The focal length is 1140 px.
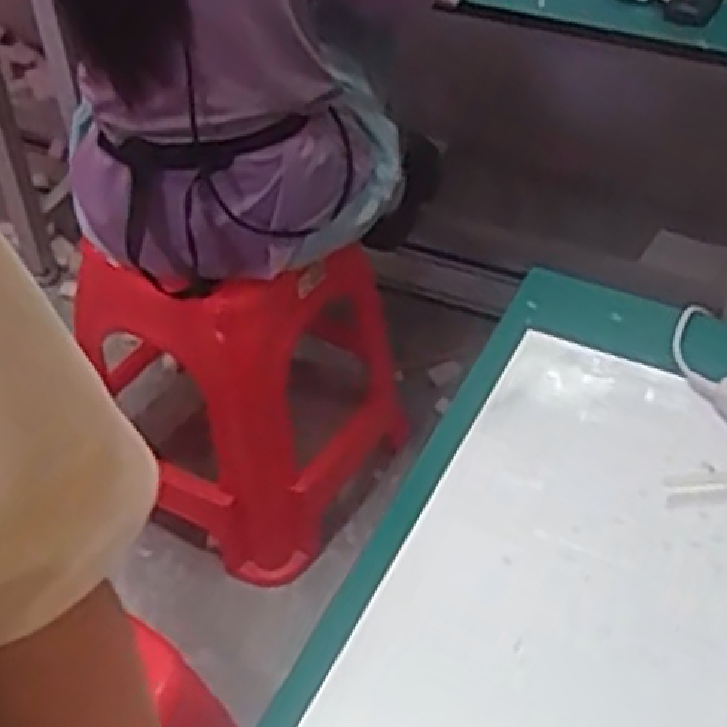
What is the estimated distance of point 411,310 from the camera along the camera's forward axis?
2190mm

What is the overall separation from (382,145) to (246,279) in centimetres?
24.0

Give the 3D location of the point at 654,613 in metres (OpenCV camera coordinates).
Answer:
(0.189, 0.162, 0.737)

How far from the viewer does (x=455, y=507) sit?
81.3cm

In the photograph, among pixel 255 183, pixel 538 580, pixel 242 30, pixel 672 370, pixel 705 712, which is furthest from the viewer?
pixel 255 183

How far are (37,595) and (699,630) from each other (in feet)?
1.491

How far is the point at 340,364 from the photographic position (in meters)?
2.022

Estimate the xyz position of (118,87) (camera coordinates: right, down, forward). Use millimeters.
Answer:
(-256, -291, 1214)

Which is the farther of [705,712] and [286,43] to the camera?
[286,43]

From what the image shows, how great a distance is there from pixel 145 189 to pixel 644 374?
66.4 centimetres

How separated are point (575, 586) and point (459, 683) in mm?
105

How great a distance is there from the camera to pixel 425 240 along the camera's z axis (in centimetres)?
213.6

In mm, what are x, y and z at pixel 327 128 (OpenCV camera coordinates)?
(-43, -276, 1345)

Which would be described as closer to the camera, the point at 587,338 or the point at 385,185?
the point at 587,338

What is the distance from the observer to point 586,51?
1.432m

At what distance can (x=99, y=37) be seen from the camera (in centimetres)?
119.7

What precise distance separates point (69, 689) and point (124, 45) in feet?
2.922

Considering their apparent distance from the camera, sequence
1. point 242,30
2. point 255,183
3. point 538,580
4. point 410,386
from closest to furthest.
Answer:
point 538,580, point 242,30, point 255,183, point 410,386

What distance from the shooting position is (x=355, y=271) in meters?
1.640

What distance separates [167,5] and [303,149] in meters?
0.238

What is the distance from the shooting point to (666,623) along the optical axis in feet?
2.394

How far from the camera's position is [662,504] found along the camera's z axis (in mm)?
798

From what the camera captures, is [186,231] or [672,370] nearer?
[672,370]
